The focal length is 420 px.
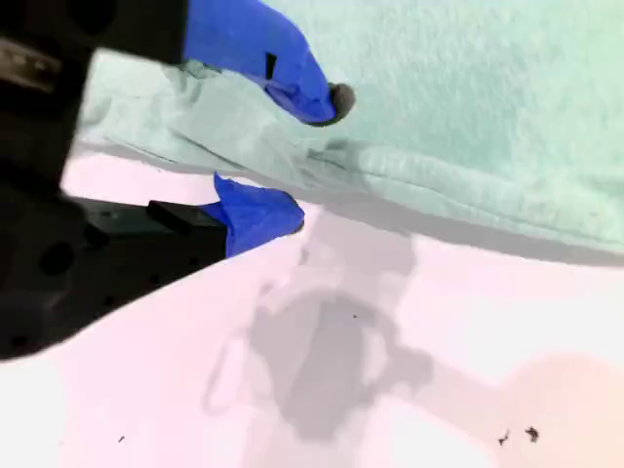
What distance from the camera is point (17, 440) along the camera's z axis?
0.246 m
